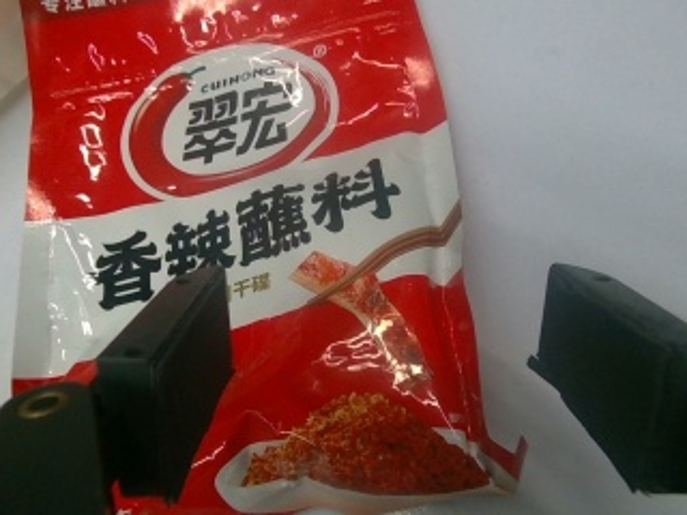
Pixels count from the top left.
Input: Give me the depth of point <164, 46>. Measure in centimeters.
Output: About 19.0 centimeters from the camera.
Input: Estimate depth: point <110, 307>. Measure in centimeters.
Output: About 16.3 centimeters.
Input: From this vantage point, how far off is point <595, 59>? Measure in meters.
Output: Point <595, 59> sits about 0.159 meters away.
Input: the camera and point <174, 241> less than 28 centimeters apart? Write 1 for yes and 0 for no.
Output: 1
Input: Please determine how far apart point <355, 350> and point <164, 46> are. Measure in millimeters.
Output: About 153 millimeters.
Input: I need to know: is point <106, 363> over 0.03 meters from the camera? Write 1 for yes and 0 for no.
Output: 1
